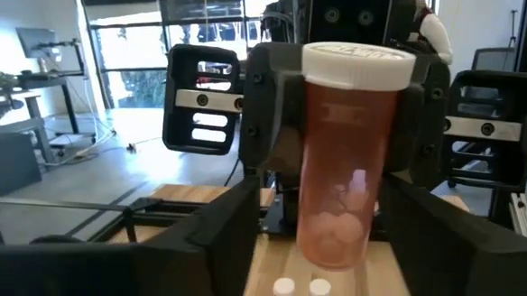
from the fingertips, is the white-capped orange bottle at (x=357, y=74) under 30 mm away no
